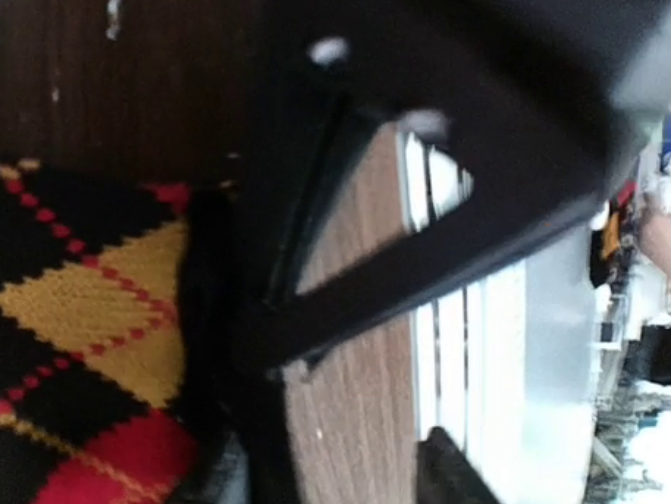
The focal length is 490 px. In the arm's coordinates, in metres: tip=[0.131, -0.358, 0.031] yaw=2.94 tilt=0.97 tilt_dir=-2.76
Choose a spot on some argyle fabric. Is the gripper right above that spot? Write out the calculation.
Argyle fabric: at (13, 341)
Spot straight below the gripper: (241, 414)
Error right in the picture ≈ -0.055 m
Error up in the picture ≈ 0.028 m
Picture right, in the arm's axes = (cos(yaw), sin(yaw)) = (cos(2.94), sin(2.94)) = (-0.980, 0.200)
Picture up, in the arm's axes = (-sin(yaw), cos(yaw)) = (-0.200, -0.980)
Move = error right · picture right + error up · picture up = -0.055 · (-0.980, 0.200) + 0.028 · (-0.200, -0.980) = (0.048, -0.038) m
Target = tip + move = (0.131, -0.358) + (0.048, -0.038) = (0.179, -0.396) m
Distance to move = √(0.048² + (-0.038)²) = 0.061 m
Lined up (within 0.02 m)? 0.061 ≥ 0.02, so no
